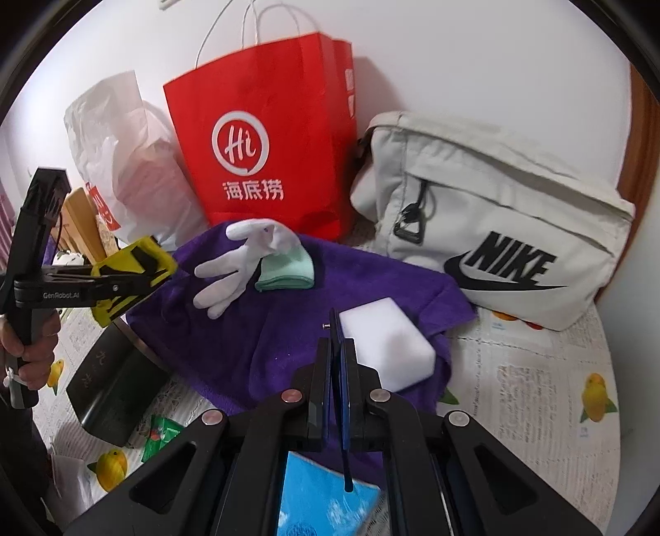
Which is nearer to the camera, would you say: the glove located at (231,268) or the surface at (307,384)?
surface at (307,384)
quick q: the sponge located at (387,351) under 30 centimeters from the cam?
yes
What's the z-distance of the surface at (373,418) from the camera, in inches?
2.8
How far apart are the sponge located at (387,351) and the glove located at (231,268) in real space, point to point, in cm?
19.4
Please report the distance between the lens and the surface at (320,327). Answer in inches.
9.9
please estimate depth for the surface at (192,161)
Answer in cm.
29.0
